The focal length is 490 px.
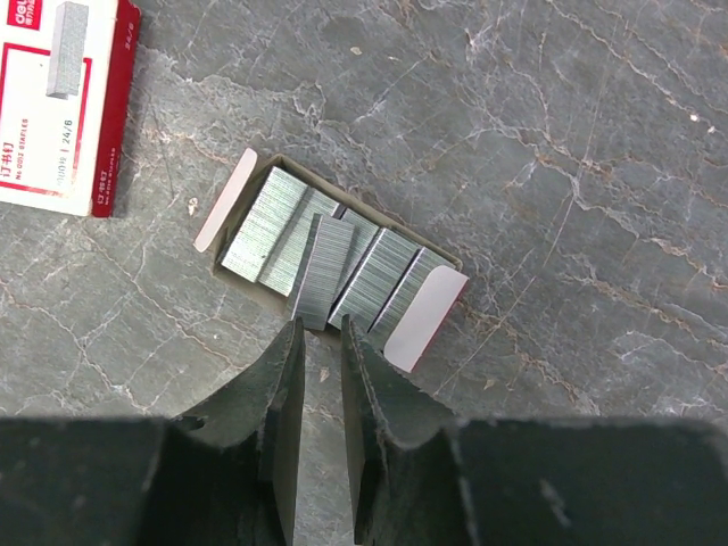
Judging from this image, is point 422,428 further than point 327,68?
No

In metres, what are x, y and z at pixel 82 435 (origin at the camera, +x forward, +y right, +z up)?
(0.032, -0.019, -0.011)

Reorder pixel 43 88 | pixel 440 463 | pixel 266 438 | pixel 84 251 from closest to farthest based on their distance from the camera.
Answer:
1. pixel 440 463
2. pixel 266 438
3. pixel 43 88
4. pixel 84 251

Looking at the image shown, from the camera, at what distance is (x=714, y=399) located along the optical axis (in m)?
0.18

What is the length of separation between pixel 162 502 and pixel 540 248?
16.0 centimetres

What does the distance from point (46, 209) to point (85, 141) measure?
0.03 m

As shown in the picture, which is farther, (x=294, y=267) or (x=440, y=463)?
(x=294, y=267)

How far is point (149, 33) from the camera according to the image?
156 millimetres

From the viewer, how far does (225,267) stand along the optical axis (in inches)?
6.41

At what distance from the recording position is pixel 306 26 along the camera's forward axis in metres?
0.16

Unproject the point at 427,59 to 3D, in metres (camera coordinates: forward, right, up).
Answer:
(0.163, 0.020, 0.070)

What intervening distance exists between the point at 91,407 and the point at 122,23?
128 millimetres

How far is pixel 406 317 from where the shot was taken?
0.15m

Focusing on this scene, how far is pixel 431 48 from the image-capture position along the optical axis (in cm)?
16.3

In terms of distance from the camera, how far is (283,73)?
6.30 inches

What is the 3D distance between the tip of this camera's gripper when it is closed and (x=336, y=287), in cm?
1.5

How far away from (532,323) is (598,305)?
0.02 metres

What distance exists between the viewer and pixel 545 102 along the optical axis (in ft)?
0.55

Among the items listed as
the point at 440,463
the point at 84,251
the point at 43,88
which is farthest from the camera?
the point at 84,251

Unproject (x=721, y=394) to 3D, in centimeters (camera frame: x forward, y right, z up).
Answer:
(18.1, 12.5, -4.3)

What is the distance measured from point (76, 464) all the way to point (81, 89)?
146 mm

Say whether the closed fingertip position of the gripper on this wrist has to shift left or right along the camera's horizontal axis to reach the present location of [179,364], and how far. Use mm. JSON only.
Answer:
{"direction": "left", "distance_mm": 52}

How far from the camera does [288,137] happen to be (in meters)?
0.16

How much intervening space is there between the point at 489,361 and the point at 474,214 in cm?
5.1

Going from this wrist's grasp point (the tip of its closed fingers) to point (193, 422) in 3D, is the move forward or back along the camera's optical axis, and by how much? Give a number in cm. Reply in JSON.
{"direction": "back", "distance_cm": 7.8}

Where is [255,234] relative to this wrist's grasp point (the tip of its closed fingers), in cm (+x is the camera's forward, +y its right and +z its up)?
(0.2, -2.1, 2.9)

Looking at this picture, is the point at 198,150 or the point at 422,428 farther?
the point at 198,150
